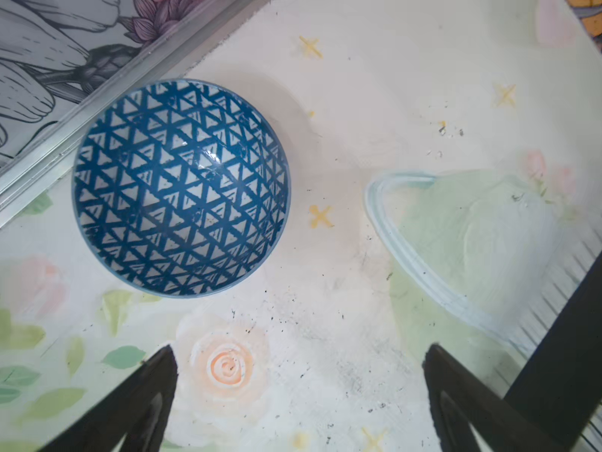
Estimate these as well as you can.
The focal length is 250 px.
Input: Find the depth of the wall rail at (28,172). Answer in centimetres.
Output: About 21.2 cm.
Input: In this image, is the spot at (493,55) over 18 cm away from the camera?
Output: Yes.
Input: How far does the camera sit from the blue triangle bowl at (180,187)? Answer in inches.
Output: About 7.4 in.
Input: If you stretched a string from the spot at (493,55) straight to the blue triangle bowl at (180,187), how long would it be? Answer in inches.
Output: About 12.2 in.
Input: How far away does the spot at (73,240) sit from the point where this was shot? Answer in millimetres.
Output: About 186 mm.
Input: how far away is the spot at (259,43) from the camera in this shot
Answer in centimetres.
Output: About 20.6 cm.
